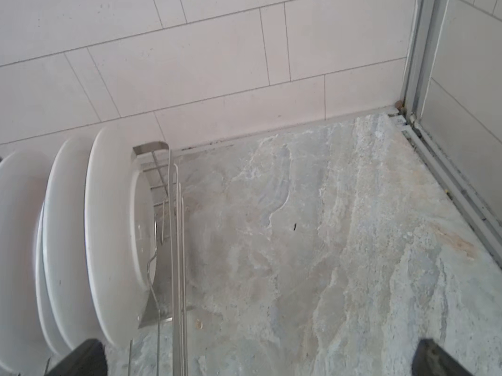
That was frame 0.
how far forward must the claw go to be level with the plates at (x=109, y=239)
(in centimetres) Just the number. 13.7
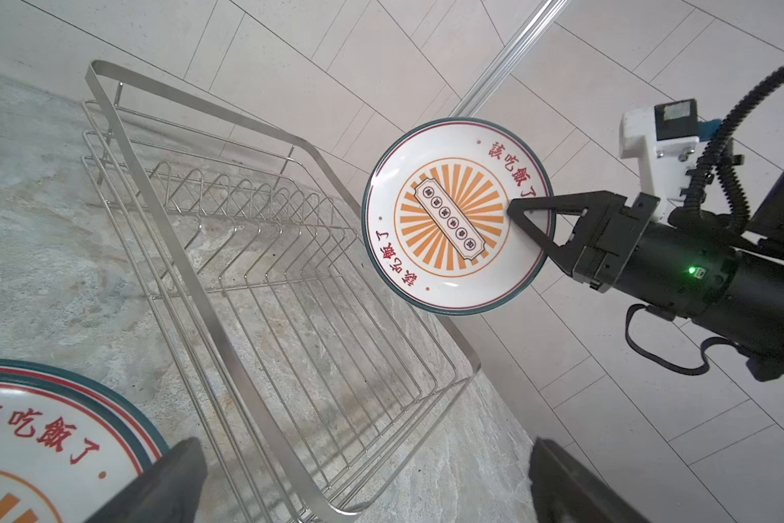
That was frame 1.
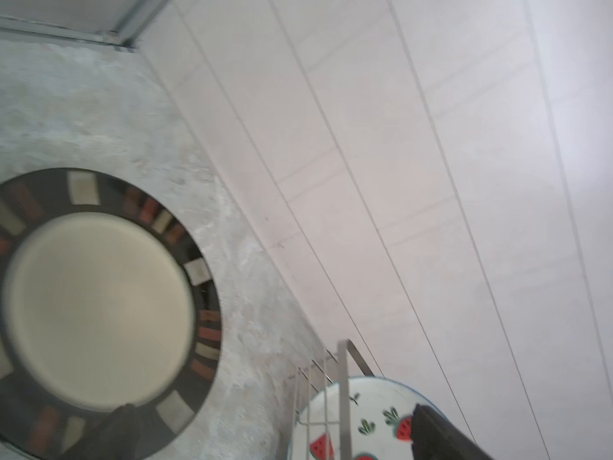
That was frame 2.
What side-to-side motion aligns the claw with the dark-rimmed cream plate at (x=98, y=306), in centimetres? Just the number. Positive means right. -13.9
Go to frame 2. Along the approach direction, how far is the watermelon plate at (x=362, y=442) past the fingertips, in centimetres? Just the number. 16.3
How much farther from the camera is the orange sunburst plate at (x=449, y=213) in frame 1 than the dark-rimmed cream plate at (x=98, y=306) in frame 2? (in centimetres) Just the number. 11.1
